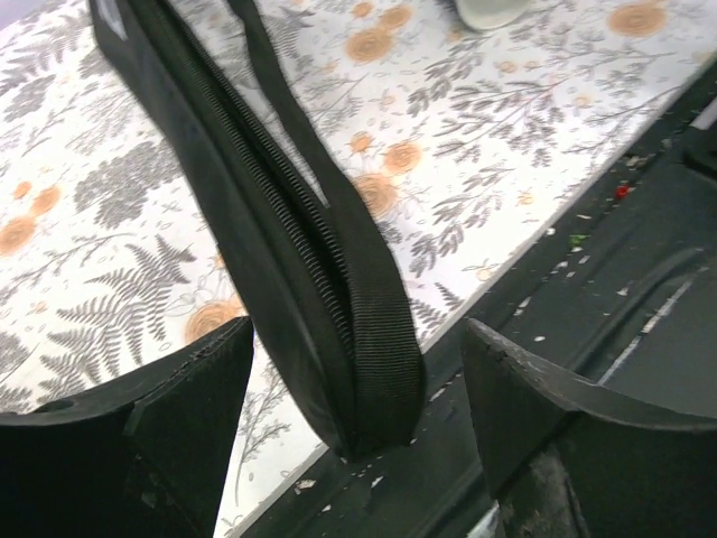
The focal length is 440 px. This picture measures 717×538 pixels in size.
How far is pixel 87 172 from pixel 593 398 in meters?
0.460

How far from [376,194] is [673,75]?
232 mm

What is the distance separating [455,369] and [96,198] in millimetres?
344

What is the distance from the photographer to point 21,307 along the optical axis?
0.351 m

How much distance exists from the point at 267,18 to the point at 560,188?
35.4cm

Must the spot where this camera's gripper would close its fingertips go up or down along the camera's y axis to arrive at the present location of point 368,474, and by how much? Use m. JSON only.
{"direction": "down", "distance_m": 0.092}

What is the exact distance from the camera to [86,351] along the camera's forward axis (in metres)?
0.318

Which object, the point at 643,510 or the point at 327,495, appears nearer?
the point at 643,510

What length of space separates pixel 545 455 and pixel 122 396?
0.080m

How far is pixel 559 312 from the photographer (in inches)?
10.10

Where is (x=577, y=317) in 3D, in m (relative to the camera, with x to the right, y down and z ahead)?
(0.127, 0.026, 0.253)

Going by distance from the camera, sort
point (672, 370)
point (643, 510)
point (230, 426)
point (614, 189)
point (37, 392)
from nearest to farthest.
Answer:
point (643, 510) → point (230, 426) → point (672, 370) → point (614, 189) → point (37, 392)

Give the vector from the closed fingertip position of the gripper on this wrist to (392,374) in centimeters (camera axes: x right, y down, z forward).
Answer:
(1.3, 1.7, 0.5)

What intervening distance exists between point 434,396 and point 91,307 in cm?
26.8

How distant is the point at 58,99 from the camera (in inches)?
18.66

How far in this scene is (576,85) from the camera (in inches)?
12.97

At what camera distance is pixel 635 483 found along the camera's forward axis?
5.6cm

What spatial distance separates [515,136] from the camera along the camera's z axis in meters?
0.321

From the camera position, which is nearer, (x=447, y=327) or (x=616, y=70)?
(x=447, y=327)

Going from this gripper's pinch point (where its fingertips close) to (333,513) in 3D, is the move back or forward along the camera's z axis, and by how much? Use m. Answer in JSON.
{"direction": "forward", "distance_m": 0.086}

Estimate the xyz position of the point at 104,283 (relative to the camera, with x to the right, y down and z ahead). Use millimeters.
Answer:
(-203, 8, 344)

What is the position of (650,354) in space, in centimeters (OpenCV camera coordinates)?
(15.8, 4.4, 23.5)

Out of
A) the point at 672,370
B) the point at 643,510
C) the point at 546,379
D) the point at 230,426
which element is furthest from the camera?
the point at 672,370

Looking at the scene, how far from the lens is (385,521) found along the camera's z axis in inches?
8.98

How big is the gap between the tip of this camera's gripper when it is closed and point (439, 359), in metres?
0.127

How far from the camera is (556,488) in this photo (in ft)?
0.252

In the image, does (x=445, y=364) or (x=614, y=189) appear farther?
(x=614, y=189)
